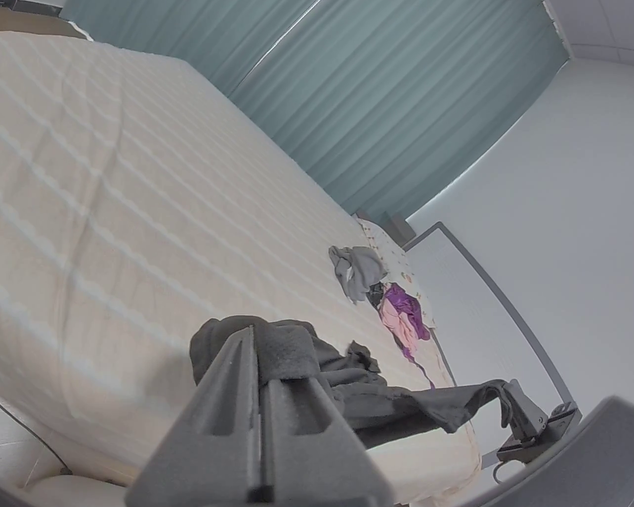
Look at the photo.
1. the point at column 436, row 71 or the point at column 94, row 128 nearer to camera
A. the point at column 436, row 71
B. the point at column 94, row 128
B
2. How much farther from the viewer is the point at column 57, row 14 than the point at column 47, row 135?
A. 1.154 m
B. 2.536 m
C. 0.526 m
C
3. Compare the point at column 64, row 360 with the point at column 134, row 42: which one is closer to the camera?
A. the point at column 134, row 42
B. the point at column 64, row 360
B
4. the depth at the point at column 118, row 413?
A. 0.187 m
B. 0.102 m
A
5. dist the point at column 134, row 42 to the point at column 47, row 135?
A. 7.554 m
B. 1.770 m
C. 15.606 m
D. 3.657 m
B
